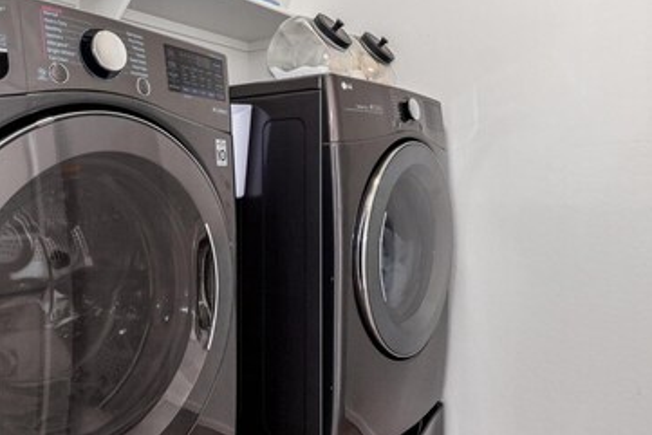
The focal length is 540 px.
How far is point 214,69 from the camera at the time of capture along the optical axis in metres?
1.05

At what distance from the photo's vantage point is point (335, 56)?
1675mm

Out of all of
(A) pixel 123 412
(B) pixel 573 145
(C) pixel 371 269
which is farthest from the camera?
(B) pixel 573 145

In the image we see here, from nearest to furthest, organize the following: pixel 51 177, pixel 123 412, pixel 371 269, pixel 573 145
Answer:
pixel 51 177 < pixel 123 412 < pixel 371 269 < pixel 573 145

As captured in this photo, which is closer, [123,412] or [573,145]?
[123,412]

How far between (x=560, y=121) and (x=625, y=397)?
77cm

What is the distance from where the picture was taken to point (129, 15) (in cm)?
164

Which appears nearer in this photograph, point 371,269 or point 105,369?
point 105,369

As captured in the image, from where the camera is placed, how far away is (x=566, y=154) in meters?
1.55

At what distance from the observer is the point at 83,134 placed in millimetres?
786

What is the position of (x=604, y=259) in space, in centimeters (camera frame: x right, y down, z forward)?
(76, 11, 152)

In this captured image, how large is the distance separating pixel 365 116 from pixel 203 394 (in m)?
0.72

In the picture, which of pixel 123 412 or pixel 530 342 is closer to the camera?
pixel 123 412

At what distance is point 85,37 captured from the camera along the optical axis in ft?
2.68

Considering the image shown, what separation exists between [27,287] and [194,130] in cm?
39

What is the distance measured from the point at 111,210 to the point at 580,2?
138 cm

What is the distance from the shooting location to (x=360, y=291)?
1.27 m

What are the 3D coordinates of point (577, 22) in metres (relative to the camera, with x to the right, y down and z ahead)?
(0.71, -0.56, 1.51)

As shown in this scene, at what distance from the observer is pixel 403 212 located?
1.49 m

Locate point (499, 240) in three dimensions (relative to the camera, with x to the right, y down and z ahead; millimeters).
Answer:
(526, 66, 1671)

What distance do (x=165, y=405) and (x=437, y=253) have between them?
0.90 meters

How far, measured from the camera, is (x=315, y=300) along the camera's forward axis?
4.12 feet

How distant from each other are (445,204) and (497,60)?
47 centimetres
